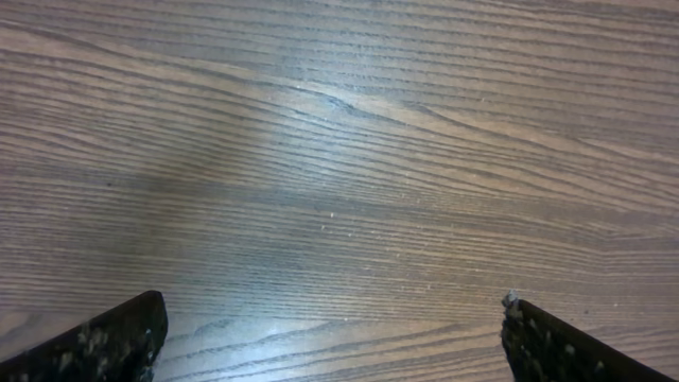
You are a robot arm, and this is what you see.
Input: Which lies at the greater depth: point x=350, y=152 or point x=525, y=283?
A: point x=525, y=283
B: point x=350, y=152
Output: A
Input: What distance is point x=440, y=98 from the camera at?
A: 18.6 inches
B: 5.1 inches
C: 35.3 inches
D: 9.8 inches
Output: D
Input: Is the camera more than 4 inches away from point x=329, y=205?
A: Yes
B: No
Output: A
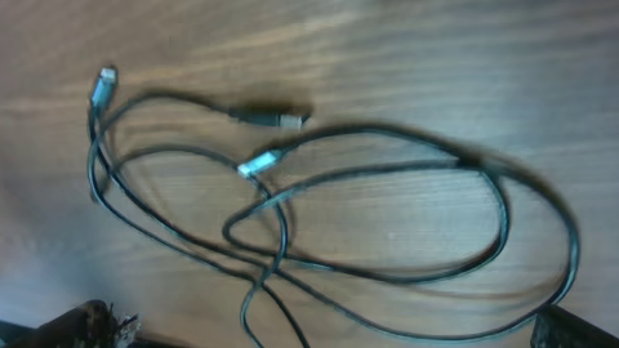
Input: Which lies at the greater depth: point x=216, y=258 or point x=602, y=196?
A: point x=602, y=196
B: point x=216, y=258
Output: B
Input: What distance is point x=12, y=288 from the camera at?
A: 27.9 inches
B: 45.4 inches
Output: A
Input: Is the camera more than 16 inches away from point x=588, y=228?
A: No
B: Yes
Output: A
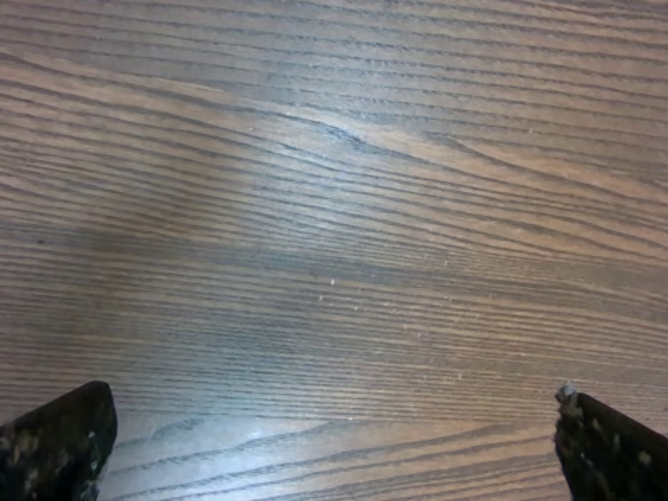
Input: What distance is point x=131, y=368 from the camera at?
A: 6.3 inches
B: 4.4 inches
C: 3.1 inches
D: 9.0 inches
Output: D
Input: Is the camera more than 20 inches away from point x=199, y=127?
A: No
B: Yes
Output: A
